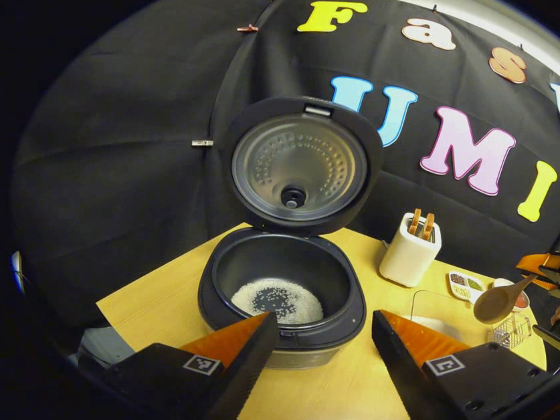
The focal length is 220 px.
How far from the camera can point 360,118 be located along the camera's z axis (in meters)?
0.228

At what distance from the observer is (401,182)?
0.679 metres

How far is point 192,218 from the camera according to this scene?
3.234 feet

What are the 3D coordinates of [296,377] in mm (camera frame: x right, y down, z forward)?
(6, 296, 236)

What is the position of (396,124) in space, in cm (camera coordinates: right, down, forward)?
(39.5, -35.6, 62.3)

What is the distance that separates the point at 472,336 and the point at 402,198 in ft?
1.950

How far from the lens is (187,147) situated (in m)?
0.826

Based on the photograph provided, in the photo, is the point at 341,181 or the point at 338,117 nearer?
the point at 338,117

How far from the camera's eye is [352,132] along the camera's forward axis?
0.245 meters

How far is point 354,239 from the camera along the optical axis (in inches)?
27.53

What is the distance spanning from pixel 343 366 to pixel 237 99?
3.537 ft

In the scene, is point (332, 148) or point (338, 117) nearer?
point (338, 117)

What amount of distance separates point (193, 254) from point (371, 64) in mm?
932

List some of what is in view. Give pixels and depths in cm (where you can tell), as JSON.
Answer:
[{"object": "rice cooker", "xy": [283, 311], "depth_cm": 32.8}, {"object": "wire chopstick holder", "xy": [510, 330]}, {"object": "pale dish", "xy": [436, 311], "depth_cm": 37.3}, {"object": "wooden spoon", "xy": [494, 301]}]

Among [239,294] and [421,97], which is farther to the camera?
[421,97]

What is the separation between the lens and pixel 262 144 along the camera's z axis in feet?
0.949

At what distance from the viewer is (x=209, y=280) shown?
0.255 m

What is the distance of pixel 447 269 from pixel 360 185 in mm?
588
